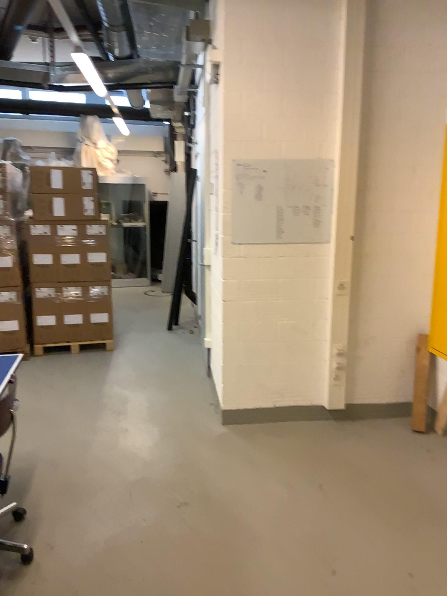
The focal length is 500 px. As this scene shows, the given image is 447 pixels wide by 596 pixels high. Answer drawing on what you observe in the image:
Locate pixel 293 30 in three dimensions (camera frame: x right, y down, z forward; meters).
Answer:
(0.44, -1.62, 3.07)

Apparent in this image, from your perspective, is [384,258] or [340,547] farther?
[384,258]

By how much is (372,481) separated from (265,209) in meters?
1.77

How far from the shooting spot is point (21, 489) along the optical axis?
8.89 ft

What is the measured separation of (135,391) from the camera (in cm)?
412

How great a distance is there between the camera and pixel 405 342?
11.7ft

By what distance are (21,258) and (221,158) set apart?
2600 mm

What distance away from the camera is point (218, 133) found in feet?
10.4

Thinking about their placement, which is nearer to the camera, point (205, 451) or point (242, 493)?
point (242, 493)

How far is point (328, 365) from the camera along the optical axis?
3457 mm

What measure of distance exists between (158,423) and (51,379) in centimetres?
135

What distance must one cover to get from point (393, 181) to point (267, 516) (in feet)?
7.38

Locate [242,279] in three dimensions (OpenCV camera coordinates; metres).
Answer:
(0.13, -0.08, 3.33)

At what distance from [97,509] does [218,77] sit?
2587 millimetres

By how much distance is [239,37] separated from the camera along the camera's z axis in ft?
10.00

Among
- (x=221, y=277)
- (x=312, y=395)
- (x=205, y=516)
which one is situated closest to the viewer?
(x=205, y=516)

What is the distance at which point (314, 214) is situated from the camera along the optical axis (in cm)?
330

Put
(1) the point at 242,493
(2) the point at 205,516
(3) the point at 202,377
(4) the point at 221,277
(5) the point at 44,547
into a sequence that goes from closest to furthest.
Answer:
(5) the point at 44,547
(2) the point at 205,516
(1) the point at 242,493
(4) the point at 221,277
(3) the point at 202,377

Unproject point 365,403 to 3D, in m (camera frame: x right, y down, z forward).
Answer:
(1.04, 0.81, 3.62)

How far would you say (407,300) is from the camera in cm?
350

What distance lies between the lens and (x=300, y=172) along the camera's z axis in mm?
3238

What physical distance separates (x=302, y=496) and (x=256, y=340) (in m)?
1.09

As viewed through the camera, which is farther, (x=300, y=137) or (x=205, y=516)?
(x=300, y=137)
